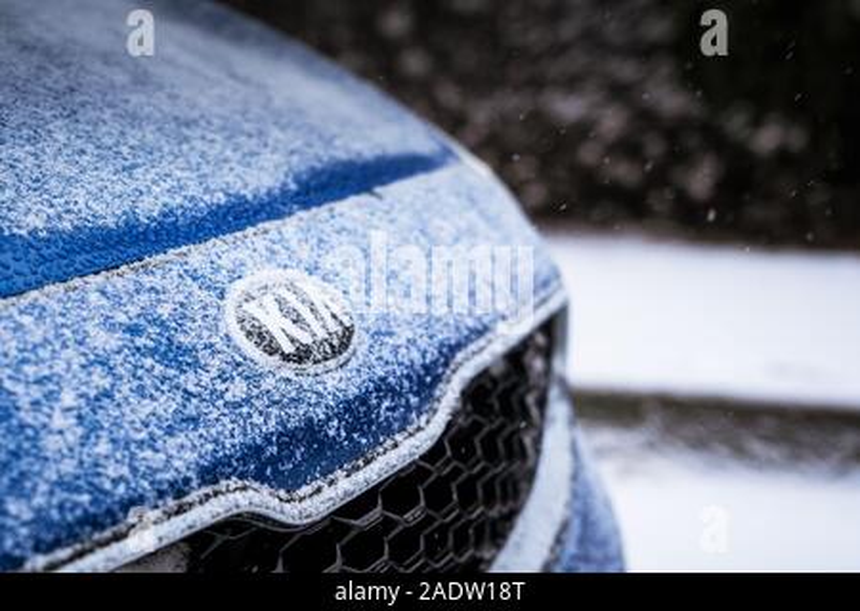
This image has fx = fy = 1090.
Operator: Estimate, in the real 3D scene, the distance from the silver oval badge at pixel x=291, y=321 to the front grille at pixel x=413, y=497. Give it in cm. Number only.
Robot: 19.5
